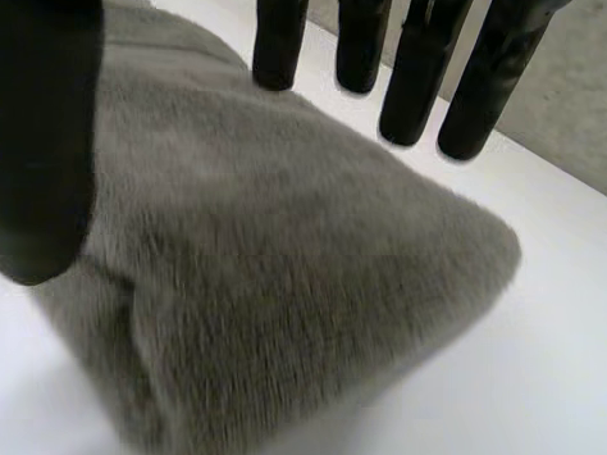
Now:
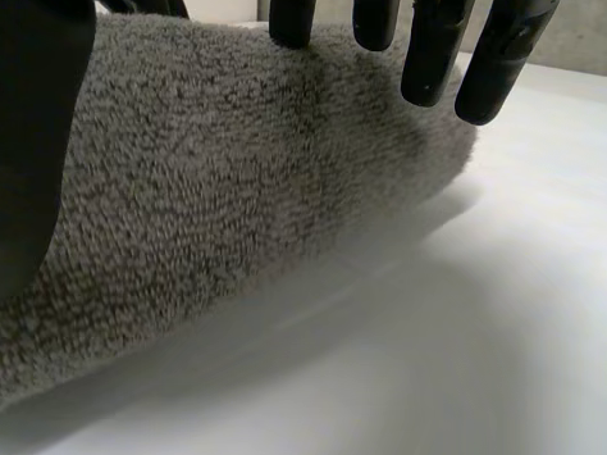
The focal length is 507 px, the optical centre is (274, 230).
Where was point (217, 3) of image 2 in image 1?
out of view
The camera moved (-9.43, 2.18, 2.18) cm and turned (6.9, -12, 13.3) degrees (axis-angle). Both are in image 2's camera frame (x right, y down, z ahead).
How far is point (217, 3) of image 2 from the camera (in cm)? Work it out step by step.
Same point in image 1: out of view, so can't triangulate
Depth ≈ 81.1 cm
